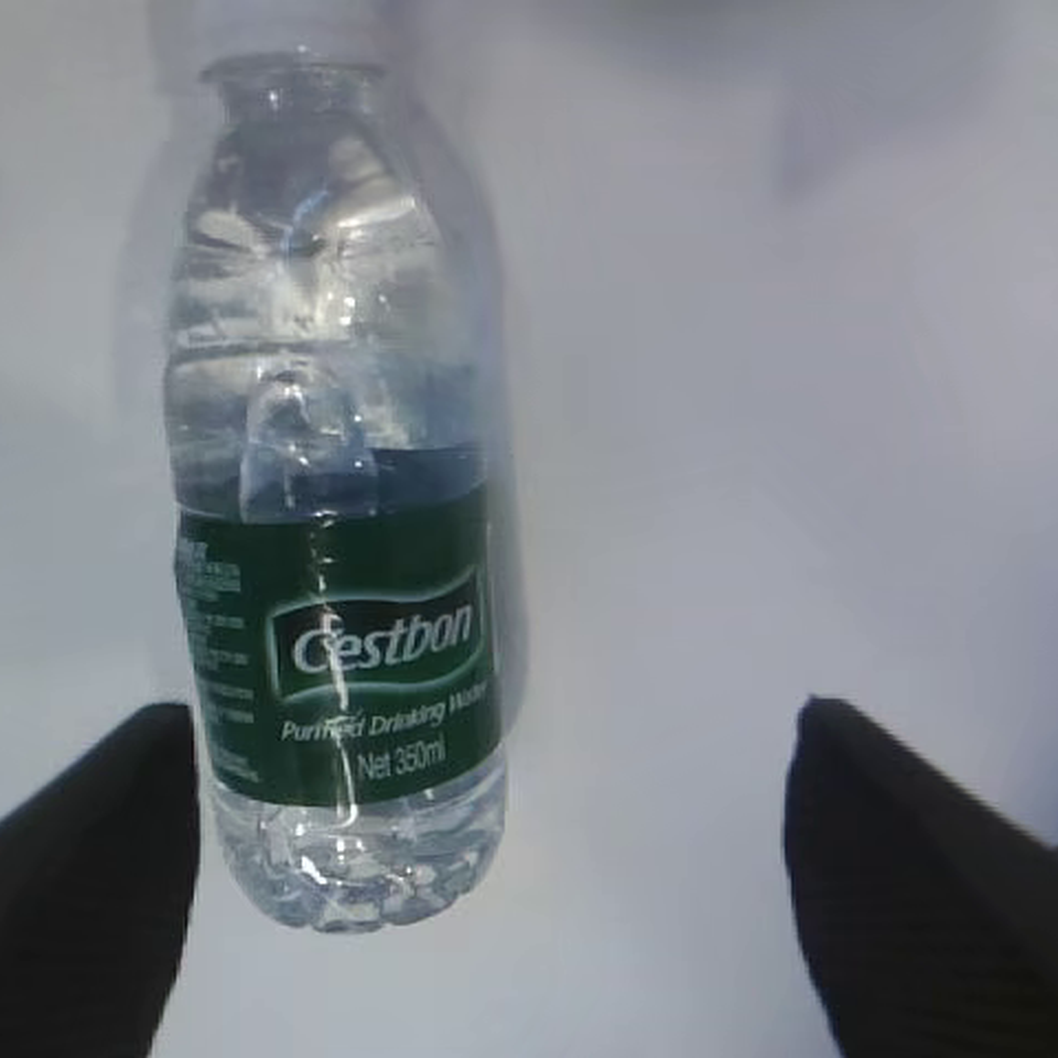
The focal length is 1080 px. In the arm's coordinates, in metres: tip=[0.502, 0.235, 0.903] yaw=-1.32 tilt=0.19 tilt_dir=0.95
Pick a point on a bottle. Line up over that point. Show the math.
Bottle: at (340, 461)
Going straight down, the gripper lands at: (553, 508)
Offset right in the image ≈ -0.035 m
Offset up in the image ≈ 0.020 m
Image right, in the arm's axes = (cos(yaw), sin(yaw)) = (cos(-1.32), sin(-1.32)) = (0.248, -0.969)
Image up, in the arm's axes = (-sin(yaw), cos(yaw)) = (0.969, 0.248)
Move = offset right × image right + offset up × image up = -0.035 × (0.248, -0.969) + 0.020 × (0.969, 0.248) = (0.011, 0.039) m
Target = tip + move = (0.502, 0.235) + (0.011, 0.039) = (0.513, 0.274) m
Distance to move = √(0.011² + 0.039²) = 0.041 m
Lined up before moving (within 0.02 m)? 0.041 ≥ 0.02, so no
